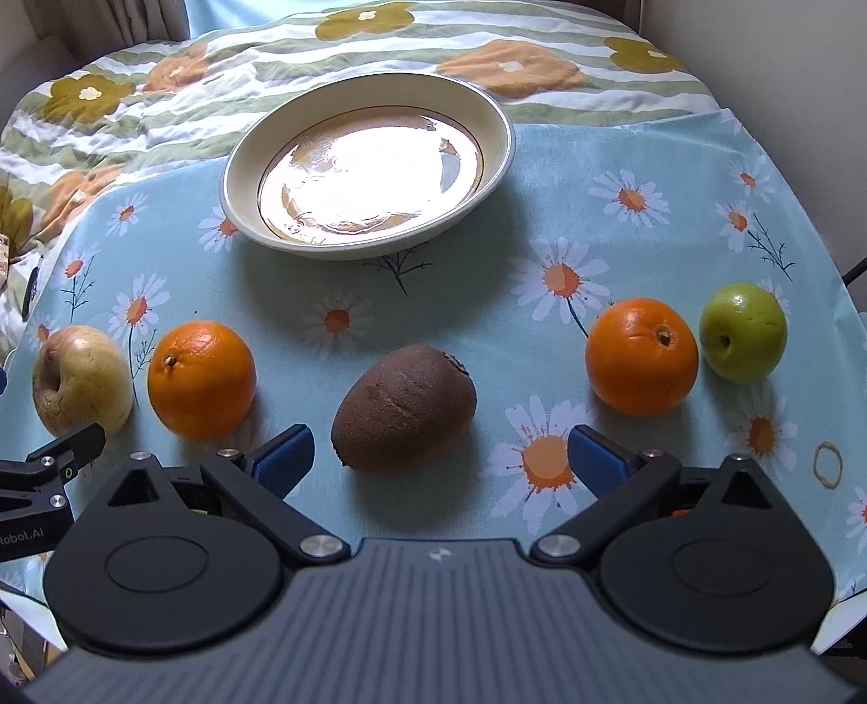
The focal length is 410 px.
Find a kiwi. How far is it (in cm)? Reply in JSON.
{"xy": [411, 406], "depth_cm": 15.8}
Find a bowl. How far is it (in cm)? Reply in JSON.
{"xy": [362, 167], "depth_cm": 26.6}
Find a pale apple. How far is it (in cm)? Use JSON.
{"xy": [742, 328], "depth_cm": 15.9}
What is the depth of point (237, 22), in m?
1.053
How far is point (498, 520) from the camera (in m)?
0.167
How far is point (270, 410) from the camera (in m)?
0.195
